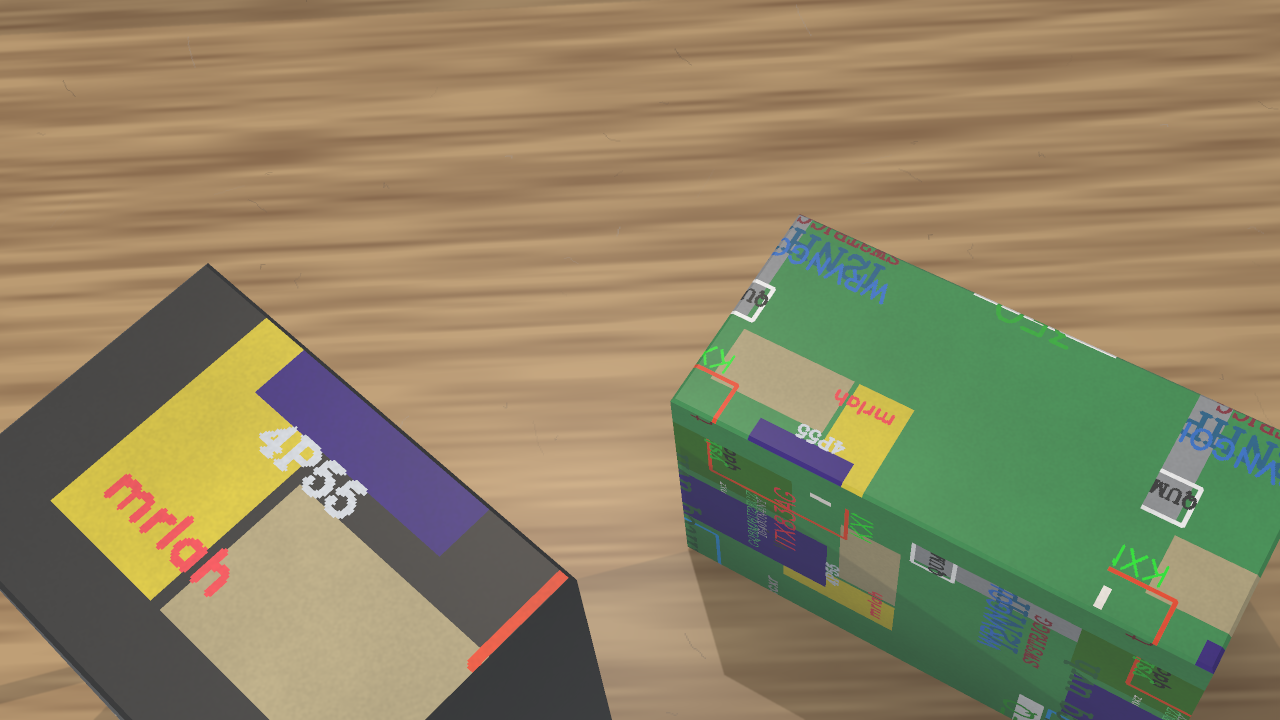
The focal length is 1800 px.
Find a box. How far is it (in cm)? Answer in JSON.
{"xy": [973, 486], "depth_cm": 37.2}
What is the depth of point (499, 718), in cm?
28.4
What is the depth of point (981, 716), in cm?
42.4
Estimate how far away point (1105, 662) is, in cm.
37.1
